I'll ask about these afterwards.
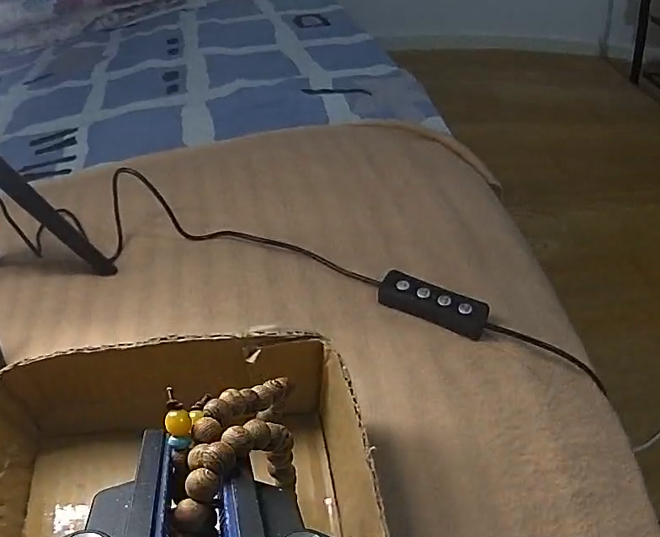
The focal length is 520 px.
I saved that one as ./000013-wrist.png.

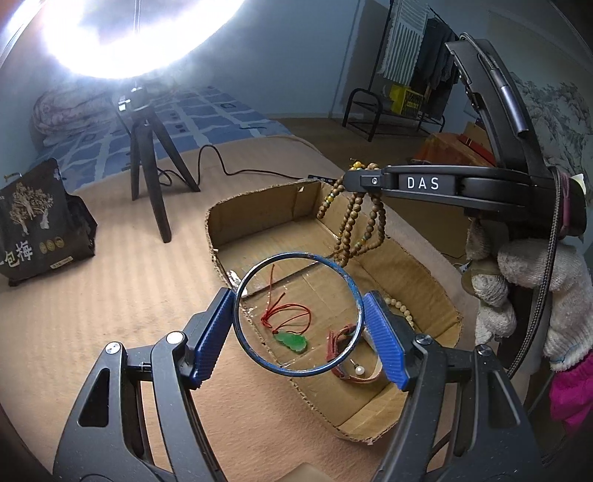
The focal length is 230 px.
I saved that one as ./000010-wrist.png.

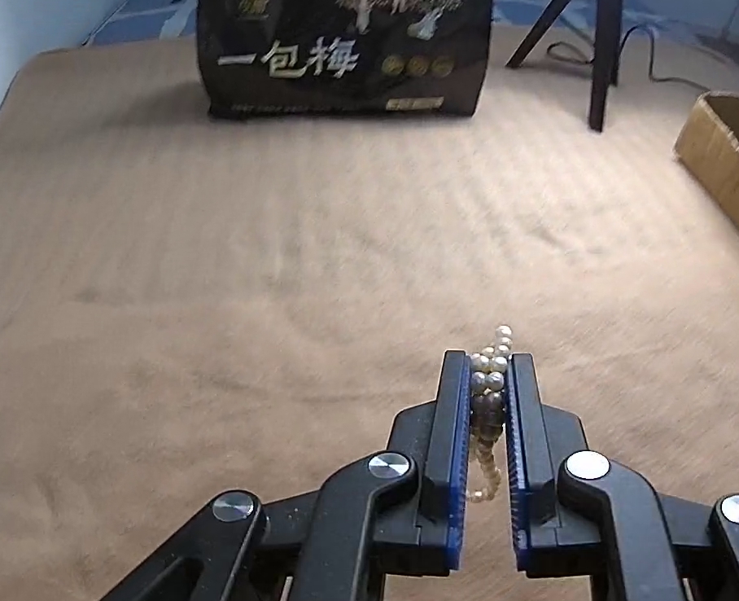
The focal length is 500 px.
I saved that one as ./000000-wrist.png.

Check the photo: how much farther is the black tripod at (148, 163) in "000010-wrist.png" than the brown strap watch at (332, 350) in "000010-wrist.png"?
The black tripod at (148, 163) in "000010-wrist.png" is farther by 0.045 meters.
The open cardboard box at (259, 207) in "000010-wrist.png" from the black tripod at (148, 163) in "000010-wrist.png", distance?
0.155 meters
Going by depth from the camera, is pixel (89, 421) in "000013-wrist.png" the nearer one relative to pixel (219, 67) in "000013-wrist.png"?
yes
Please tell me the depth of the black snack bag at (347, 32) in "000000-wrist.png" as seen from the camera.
0.348 meters from the camera.
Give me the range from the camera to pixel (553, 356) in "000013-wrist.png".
Depth: 0.295 meters.
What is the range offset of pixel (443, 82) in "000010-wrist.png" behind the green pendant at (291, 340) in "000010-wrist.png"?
I'd say 1.279 meters.
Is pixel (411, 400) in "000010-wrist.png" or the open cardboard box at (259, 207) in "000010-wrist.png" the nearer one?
Pixel (411, 400) in "000010-wrist.png" sits closer.
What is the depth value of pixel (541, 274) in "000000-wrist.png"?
The camera is 0.285 meters from pixel (541, 274) in "000000-wrist.png".
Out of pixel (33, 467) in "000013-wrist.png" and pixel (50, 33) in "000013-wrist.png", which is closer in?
Pixel (33, 467) in "000013-wrist.png" is closer to the camera.
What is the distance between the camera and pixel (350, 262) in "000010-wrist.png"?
Maybe 0.284 meters.
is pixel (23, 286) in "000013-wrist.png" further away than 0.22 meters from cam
yes
